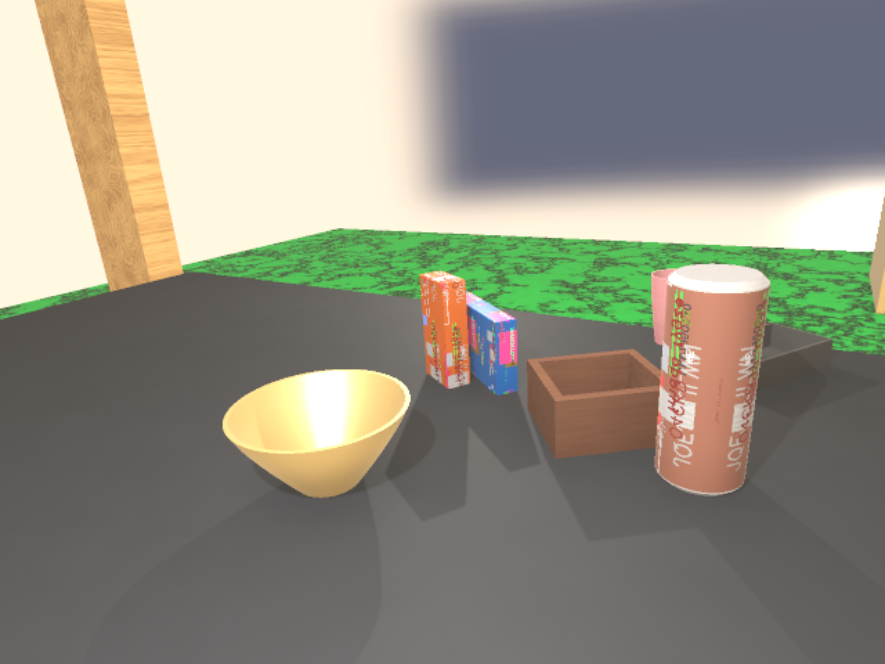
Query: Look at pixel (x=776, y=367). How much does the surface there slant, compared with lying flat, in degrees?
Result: 90
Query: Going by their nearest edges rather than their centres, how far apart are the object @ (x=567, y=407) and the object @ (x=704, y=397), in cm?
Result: 1.1
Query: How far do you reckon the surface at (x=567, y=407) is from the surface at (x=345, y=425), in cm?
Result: 16.0
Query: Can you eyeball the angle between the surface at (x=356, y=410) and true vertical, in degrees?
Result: 35
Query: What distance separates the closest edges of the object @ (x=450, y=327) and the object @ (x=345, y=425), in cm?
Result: 9.6
